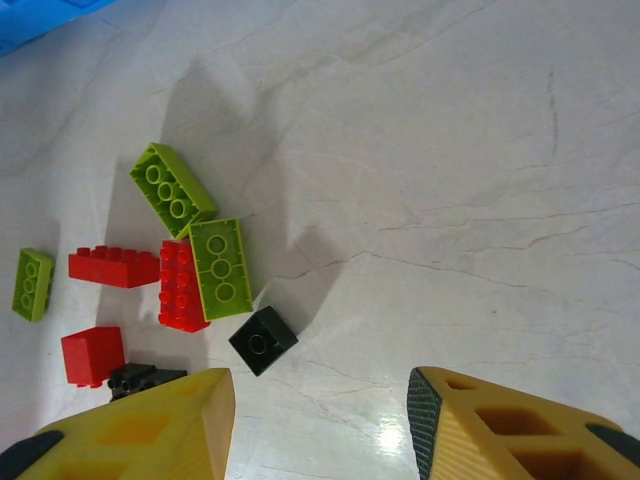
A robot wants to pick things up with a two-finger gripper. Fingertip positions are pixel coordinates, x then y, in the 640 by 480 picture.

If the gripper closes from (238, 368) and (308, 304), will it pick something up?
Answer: Yes

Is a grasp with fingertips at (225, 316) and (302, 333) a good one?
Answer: No

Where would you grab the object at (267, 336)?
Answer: [[266, 382], [277, 288]]

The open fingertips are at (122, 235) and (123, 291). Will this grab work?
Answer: Yes

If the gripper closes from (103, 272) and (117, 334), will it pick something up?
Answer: No

